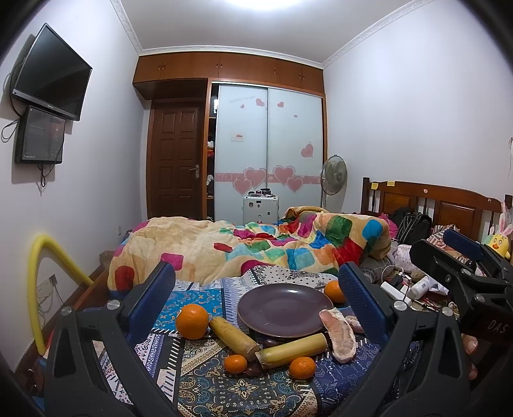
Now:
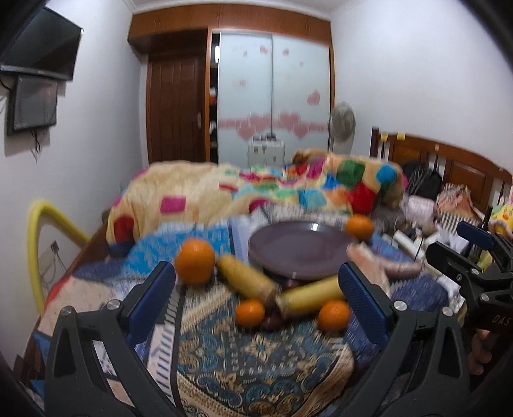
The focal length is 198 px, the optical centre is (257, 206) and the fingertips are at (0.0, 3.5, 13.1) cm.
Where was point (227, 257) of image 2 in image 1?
[219, 319]
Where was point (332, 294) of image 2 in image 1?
[302, 351]
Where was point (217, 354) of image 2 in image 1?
[209, 392]
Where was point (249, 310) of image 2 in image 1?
[235, 361]
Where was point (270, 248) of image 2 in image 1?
[256, 312]
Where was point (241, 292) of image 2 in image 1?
[229, 347]
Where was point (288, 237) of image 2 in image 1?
[272, 302]
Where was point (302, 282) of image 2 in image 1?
[279, 341]
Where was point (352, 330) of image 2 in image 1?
[318, 378]
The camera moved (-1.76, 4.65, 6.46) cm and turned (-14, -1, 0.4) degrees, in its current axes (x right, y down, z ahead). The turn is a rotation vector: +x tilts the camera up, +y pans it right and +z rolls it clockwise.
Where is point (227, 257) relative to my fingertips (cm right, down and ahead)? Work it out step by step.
Same point in image 1: (219, 319)
Lens distortion: too large to triangulate
Depth ≈ 27.7 cm
Right of the camera ≈ -4.3 cm
Down from the camera ≈ 7.3 cm
From the fingertips = (right, down, depth) - fingertips = (-4.3, 7.3, 27.7) - (0.0, 3.5, 13.1) = (-4.3, 3.8, 14.6) cm
Between the fingers? no
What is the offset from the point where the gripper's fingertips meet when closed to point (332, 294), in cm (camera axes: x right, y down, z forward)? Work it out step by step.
Same point in image 1: (302, 351)
Lens distortion: significant, but it mostly cancels in the depth
Without the rotation = (302, 351) rotated by (14, 1, -0.4) degrees = (300, 287)
Disparity in x = 300 - 332 = -32 px
Pixels from centre = 300 - 257 = 43 px
Depth = (focal length * move right - pixels from centre * move ahead) / disparity = (198 * (-1.76) - 43 * 6.46) / (-32) = (-348.48 - 277.78) / (-32) = -626.26 / (-32) = 19.6 cm
Right of the camera ≈ 8.5 cm
Down from the camera ≈ 9.9 cm
From the fingertips = (right, down, depth) - fingertips = (8.5, 9.9, 19.6) - (0.0, 3.5, 13.1) = (8.5, 6.4, 6.5) cm
Between the fingers? no
